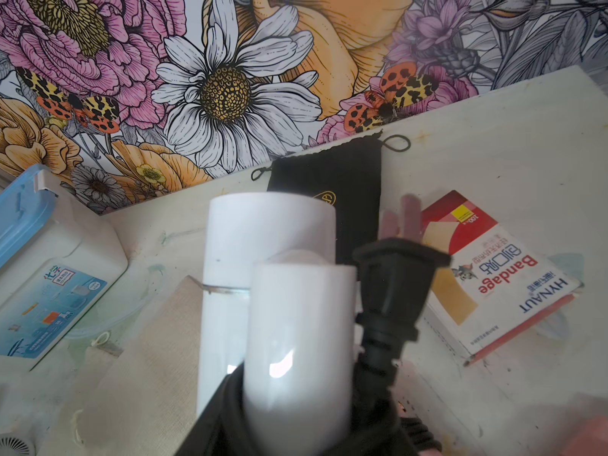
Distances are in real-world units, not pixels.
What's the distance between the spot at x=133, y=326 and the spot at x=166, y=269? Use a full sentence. The estimated distance from the spot at x=166, y=269 to the spot at x=133, y=326 is 10.3 centimeters.
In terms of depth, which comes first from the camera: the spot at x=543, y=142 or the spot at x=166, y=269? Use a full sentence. Comparing the spot at x=543, y=142 with the spot at x=166, y=269, the nearer to the camera is the spot at x=543, y=142.
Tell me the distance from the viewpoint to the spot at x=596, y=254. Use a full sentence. From the lens, the spot at x=596, y=254 is about 25.6 centimeters away.
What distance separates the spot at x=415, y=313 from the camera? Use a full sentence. In camera coordinates, the spot at x=415, y=313 has a depth of 7.3 centimeters.
